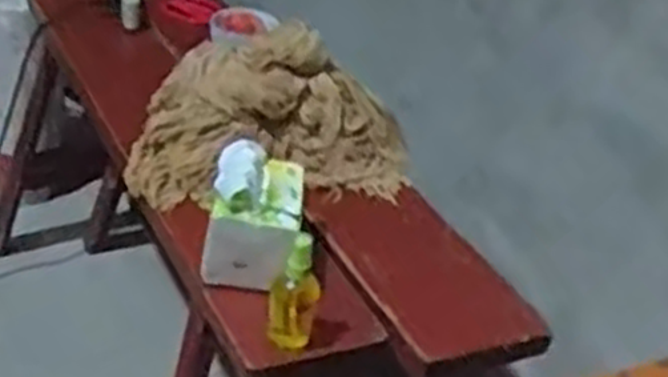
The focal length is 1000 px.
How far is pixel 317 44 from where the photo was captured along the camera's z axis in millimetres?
1228

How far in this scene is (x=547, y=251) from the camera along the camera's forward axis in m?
1.216

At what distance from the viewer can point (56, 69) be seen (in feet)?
5.599

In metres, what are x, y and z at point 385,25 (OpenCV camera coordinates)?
(0.075, -0.239, 1.479)

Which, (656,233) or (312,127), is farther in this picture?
(312,127)

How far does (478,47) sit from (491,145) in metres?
0.133

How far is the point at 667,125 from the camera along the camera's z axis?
1.079 metres

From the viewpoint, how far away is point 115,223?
1.816 m

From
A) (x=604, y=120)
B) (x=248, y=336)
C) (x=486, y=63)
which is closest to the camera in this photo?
(x=248, y=336)

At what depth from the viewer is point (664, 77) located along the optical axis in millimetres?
1072

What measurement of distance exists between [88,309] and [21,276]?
0.268 metres

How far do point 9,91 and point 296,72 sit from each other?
69.8 cm

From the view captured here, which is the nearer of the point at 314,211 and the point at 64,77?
the point at 314,211

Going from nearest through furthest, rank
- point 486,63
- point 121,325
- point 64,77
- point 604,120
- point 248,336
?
1. point 248,336
2. point 604,120
3. point 486,63
4. point 121,325
5. point 64,77

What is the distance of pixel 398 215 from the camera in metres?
1.254

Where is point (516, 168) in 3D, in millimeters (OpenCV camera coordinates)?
(237, -26, 1318)

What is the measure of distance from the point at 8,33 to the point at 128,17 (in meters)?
0.271

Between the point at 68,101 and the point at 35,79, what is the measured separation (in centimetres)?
10.8

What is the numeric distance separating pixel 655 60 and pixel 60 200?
4.183 ft

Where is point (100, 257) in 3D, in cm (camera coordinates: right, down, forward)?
(-43.0, 12.7, 180.8)

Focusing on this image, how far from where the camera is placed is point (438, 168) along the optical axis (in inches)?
56.75

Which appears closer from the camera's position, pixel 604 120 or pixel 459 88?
pixel 604 120

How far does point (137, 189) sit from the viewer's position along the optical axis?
118.8cm
